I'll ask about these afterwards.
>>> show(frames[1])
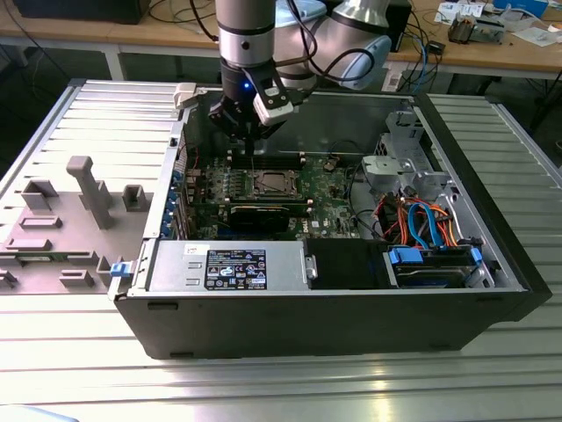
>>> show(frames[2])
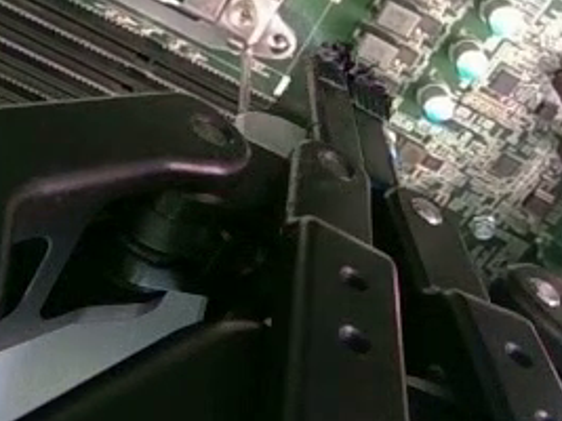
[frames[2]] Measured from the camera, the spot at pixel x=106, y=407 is 7.3 cm away.
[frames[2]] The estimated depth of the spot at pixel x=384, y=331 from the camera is 8.9 cm.
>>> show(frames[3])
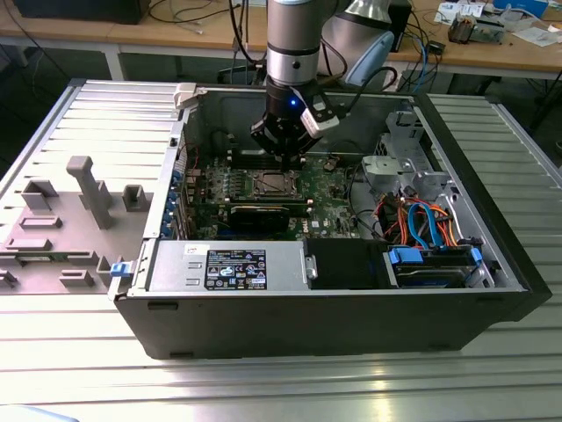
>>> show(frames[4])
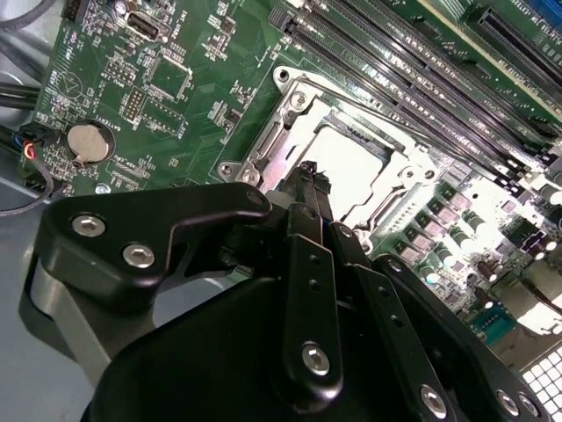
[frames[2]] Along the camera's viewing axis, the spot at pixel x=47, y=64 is 22.3 cm out.
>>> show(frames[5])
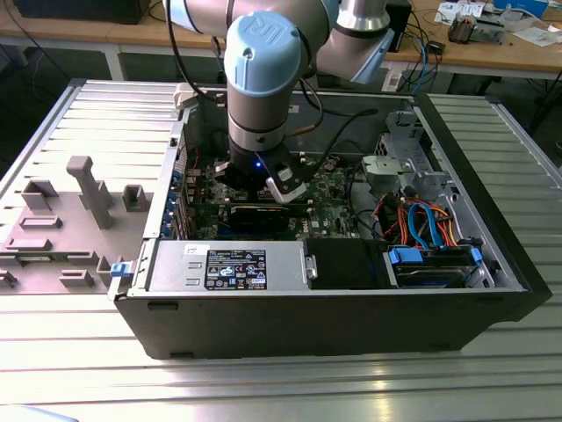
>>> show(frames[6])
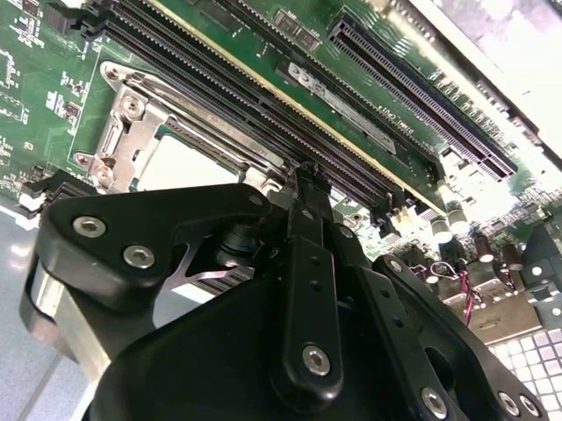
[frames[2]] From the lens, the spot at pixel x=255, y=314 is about 9.7 cm away.
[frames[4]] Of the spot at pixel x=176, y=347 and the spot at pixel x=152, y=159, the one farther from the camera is the spot at pixel x=152, y=159.
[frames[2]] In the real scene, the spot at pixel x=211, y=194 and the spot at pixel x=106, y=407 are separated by 4.1 cm, point to point.
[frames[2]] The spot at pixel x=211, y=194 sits 10.9 cm from the camera.
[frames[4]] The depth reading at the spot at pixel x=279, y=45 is 15.9 cm.
